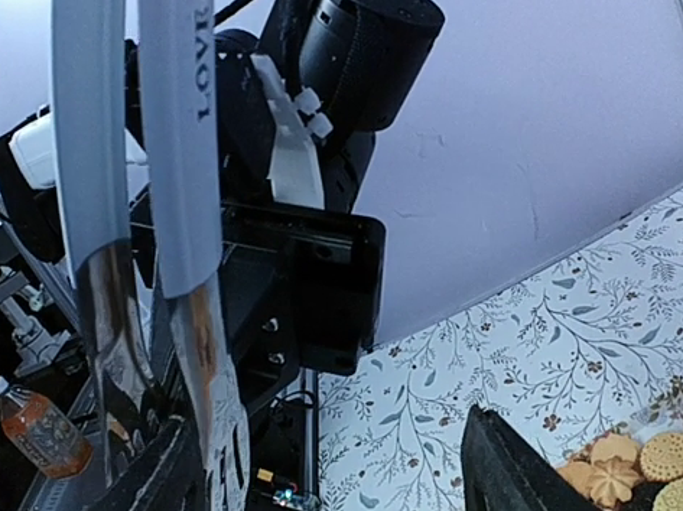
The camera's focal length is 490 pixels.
Input: The golden cookie at (669,456) left of the gripper?
Output: no
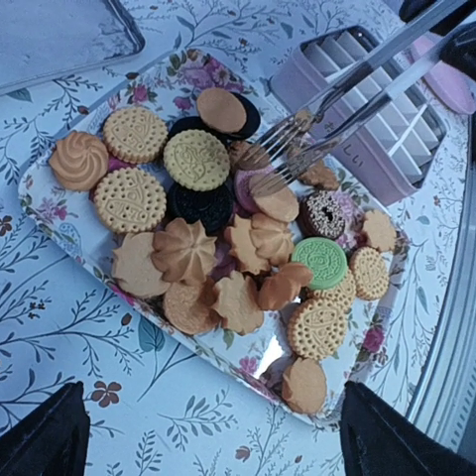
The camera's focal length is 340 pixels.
Input: The flower-shaped cookie at (183,250) left of the gripper?
Output: yes
